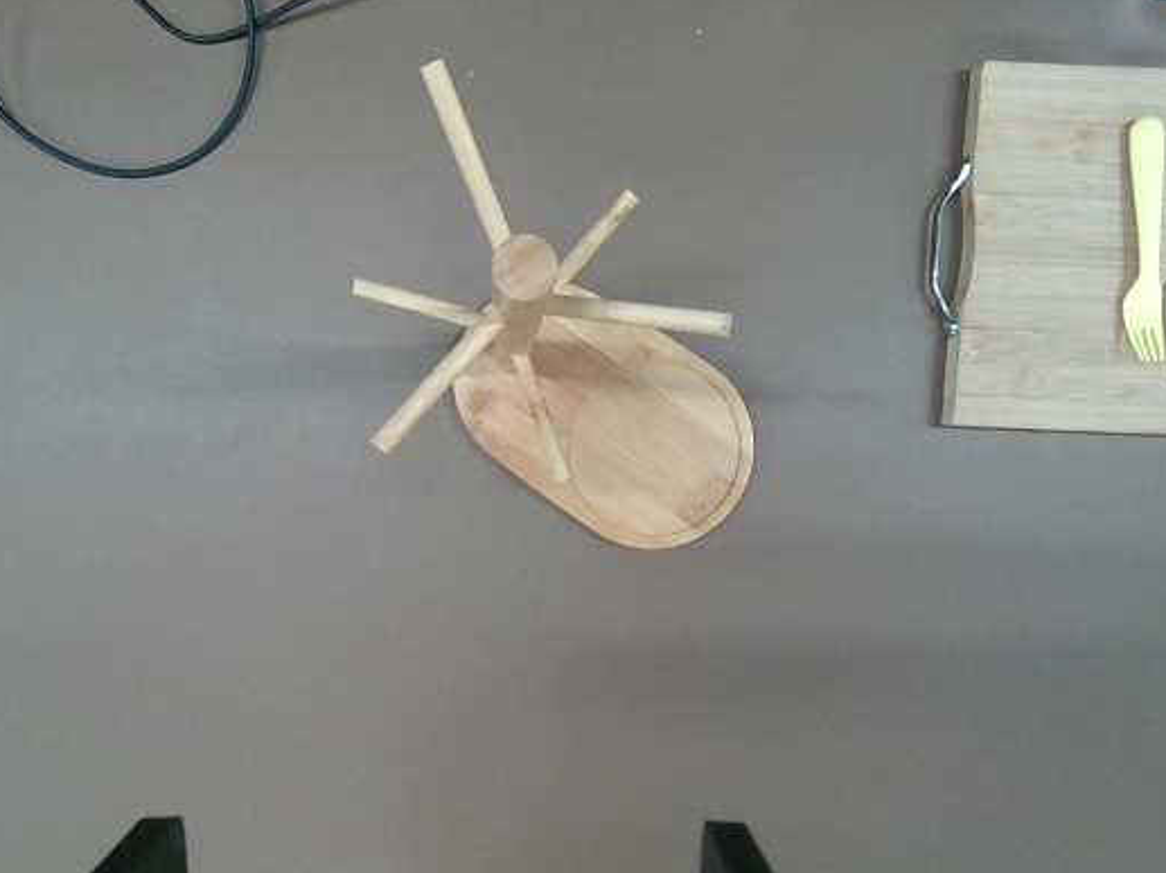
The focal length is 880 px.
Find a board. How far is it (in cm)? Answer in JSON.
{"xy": [1034, 242], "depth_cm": 58.4}
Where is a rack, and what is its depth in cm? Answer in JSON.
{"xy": [639, 431], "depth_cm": 60.1}
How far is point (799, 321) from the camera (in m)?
0.60
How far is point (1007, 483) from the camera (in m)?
0.62
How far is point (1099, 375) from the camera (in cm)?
59.3
